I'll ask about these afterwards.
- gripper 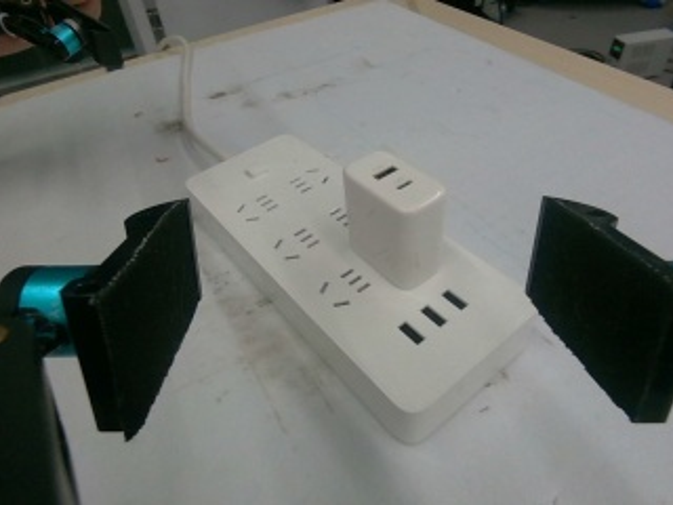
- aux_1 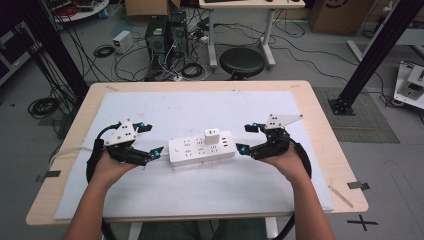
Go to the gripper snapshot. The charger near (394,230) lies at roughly 20.0 cm from the camera.
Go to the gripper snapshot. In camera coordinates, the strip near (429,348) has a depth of 19.5 cm.
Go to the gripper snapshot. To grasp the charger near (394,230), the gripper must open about 4.5 cm.
